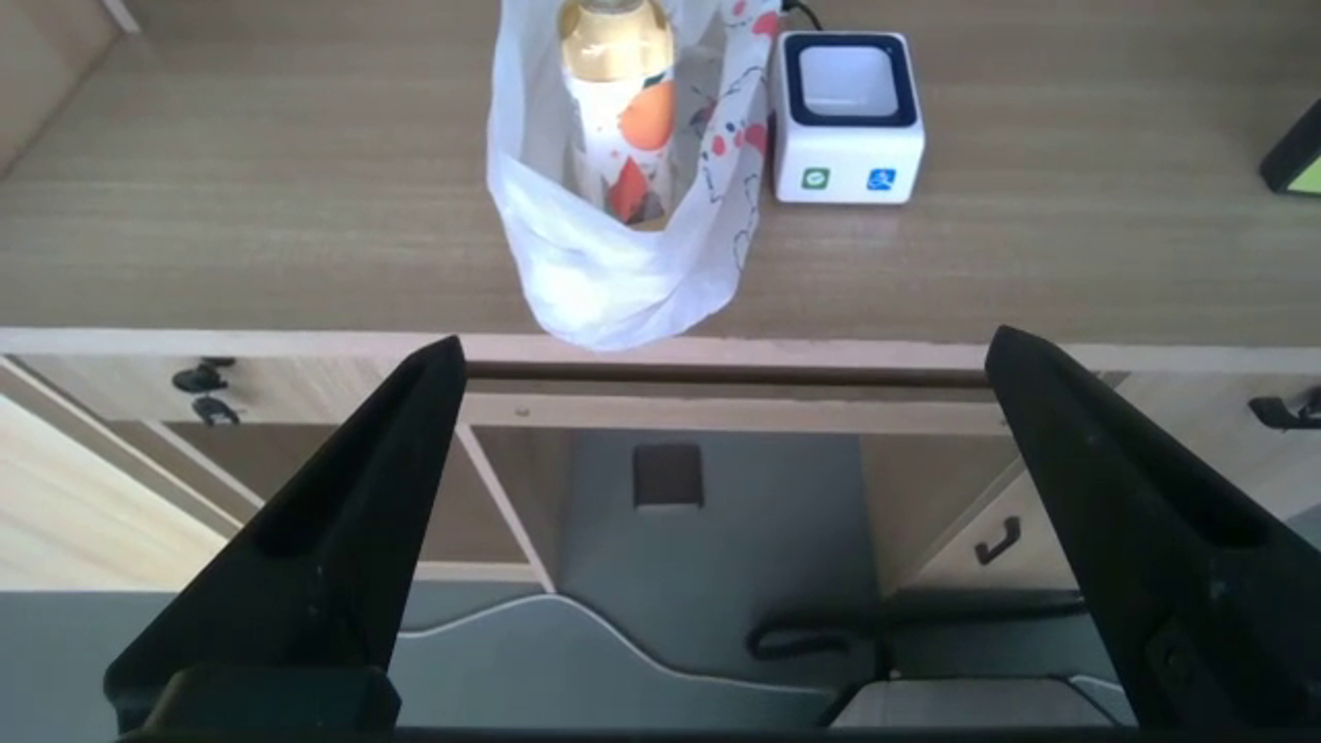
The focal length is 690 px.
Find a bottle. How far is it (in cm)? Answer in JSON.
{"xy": [616, 31], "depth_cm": 34.7}
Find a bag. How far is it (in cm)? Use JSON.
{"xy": [626, 285], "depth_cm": 34.8}
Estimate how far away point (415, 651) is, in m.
1.002
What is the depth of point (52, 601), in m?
1.048
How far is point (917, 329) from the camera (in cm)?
42.7
